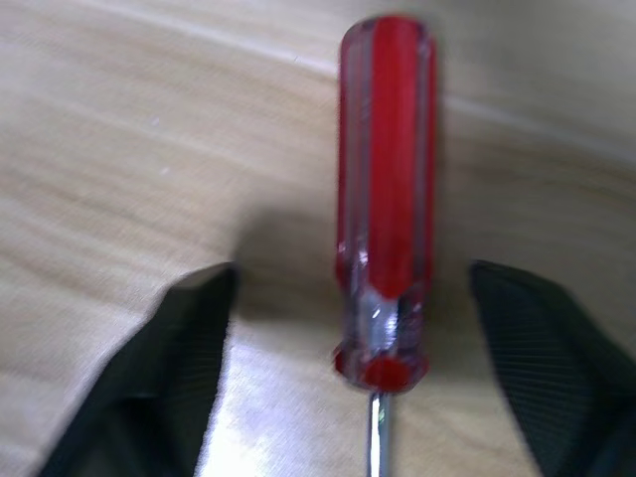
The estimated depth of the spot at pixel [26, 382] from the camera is 10.7 centimeters.
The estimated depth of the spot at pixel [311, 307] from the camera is 10.5 centimeters.
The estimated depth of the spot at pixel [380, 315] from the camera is 9.0 centimeters.
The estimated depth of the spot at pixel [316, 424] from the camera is 10.5 centimeters.
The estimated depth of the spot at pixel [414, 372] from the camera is 9.2 centimeters.
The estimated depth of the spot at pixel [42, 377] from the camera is 10.8 centimeters.
